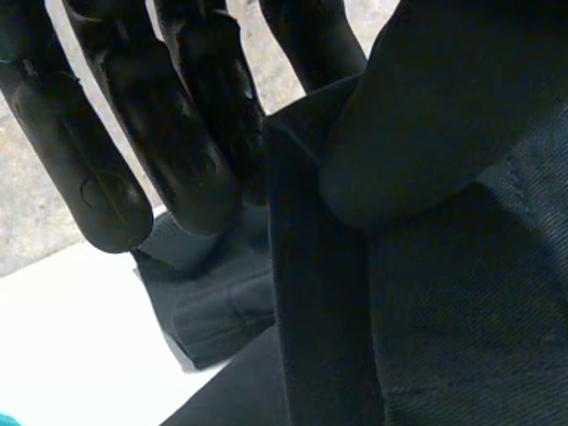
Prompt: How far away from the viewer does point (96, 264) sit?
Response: 0.511 meters

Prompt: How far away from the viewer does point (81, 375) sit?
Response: 0.316 meters

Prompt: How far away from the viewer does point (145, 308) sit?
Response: 0.375 meters

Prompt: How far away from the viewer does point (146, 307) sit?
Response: 0.375 meters

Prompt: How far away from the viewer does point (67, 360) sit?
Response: 0.341 meters

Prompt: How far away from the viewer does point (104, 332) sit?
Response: 0.363 meters

